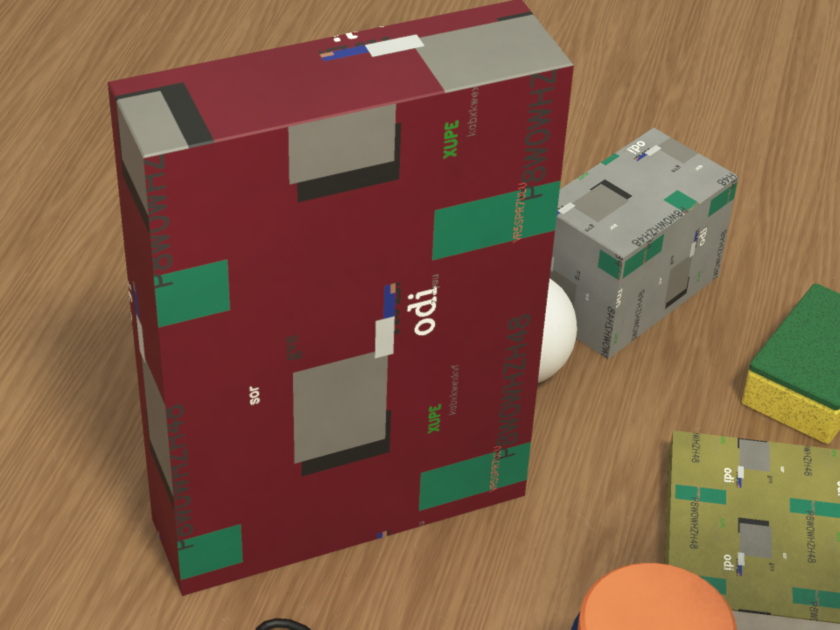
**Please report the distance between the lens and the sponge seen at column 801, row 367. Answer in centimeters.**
100.8

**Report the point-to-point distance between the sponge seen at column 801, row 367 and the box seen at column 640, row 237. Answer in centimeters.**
11.6

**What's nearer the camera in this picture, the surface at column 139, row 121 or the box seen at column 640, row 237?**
surface at column 139, row 121

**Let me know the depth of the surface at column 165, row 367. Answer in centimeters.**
80.6

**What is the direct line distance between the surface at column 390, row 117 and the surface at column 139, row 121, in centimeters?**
10.5

